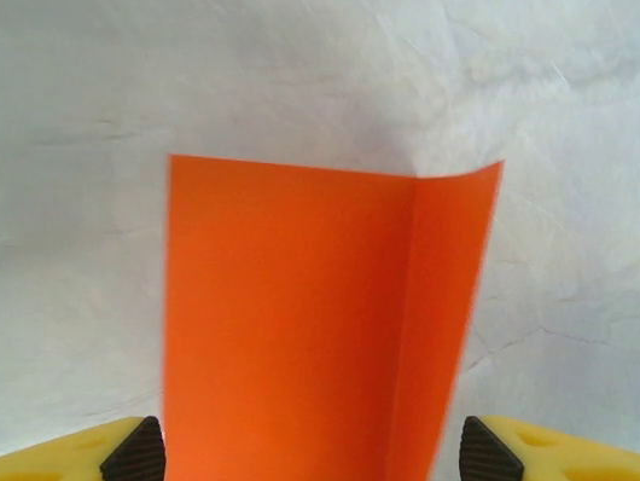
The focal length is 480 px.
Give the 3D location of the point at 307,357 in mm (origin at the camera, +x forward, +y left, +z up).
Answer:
(175, 5, -44)

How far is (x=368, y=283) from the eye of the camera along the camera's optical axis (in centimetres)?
18.4

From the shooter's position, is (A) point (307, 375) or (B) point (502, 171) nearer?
(A) point (307, 375)

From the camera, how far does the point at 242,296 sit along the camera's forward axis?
0.160 meters

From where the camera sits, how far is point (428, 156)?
190 mm

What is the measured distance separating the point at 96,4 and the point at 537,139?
0.606 feet

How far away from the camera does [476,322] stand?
0.216 metres

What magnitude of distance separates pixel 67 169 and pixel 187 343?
2.53 inches

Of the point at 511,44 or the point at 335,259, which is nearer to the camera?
the point at 335,259

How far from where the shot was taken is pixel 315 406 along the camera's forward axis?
0.180 metres

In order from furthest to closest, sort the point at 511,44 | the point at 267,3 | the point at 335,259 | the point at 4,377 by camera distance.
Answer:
the point at 511,44 → the point at 335,259 → the point at 267,3 → the point at 4,377

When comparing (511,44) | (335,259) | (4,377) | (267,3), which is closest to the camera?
(4,377)

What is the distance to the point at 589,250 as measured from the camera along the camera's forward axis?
24.9 cm

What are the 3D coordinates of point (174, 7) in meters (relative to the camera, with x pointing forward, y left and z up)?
(0.139, 0.042, 0.068)

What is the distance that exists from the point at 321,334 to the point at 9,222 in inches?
4.21

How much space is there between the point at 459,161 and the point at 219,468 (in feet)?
0.496

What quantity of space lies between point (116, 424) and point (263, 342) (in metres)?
0.085

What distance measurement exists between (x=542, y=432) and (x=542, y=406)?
19.5 cm

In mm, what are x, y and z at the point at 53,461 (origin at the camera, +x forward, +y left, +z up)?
(69, 41, -34)

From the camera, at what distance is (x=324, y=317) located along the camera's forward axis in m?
0.176

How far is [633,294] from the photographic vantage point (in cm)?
27.5

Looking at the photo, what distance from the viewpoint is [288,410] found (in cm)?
17.4
